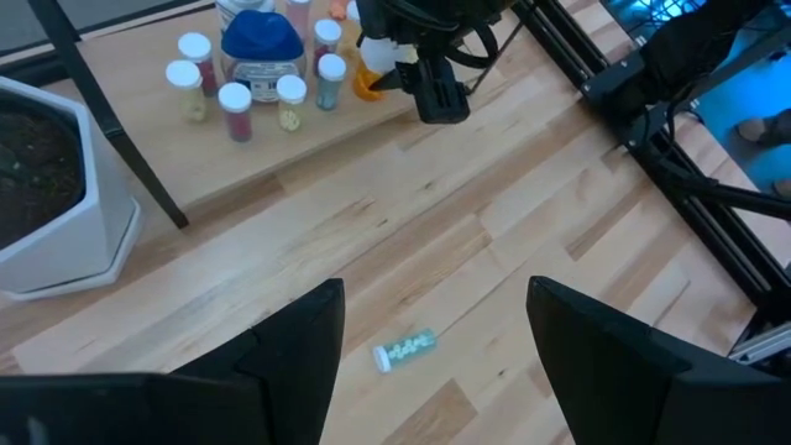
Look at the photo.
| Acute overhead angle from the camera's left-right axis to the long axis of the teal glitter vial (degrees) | 19 |
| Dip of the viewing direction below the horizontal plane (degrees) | 65 |
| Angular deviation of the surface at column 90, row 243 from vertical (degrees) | 4 |
